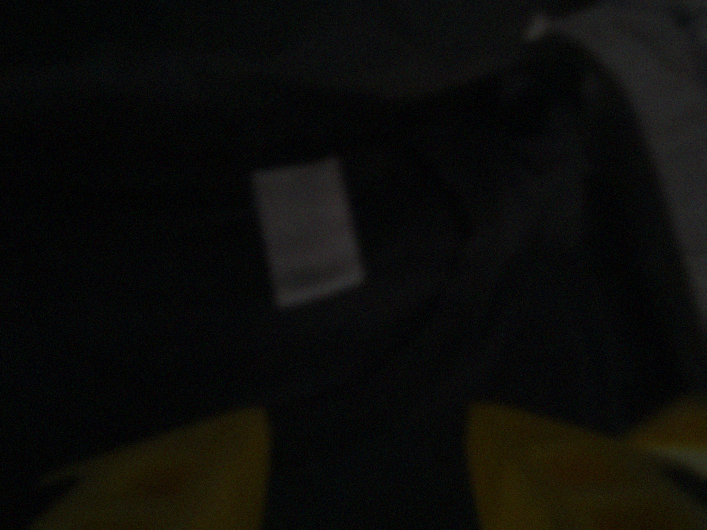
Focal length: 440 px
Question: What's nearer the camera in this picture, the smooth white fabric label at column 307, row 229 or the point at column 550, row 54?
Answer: the smooth white fabric label at column 307, row 229

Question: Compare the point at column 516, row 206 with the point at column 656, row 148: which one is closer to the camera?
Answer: the point at column 516, row 206

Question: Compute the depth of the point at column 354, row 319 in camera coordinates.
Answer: about 158 mm

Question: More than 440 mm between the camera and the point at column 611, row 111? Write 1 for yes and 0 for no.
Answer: 0

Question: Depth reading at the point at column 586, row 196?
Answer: about 234 mm

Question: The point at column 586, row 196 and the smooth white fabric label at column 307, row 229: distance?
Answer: about 167 mm

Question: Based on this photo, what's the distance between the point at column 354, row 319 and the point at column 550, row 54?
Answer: about 169 mm

